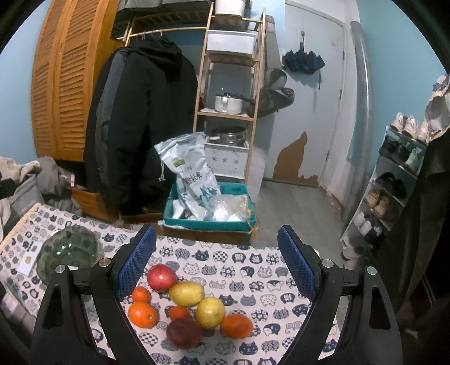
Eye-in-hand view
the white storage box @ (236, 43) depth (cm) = 59
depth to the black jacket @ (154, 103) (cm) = 63
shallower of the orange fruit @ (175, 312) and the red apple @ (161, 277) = orange fruit
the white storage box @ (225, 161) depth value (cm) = 85
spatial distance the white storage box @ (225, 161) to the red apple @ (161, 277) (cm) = 64
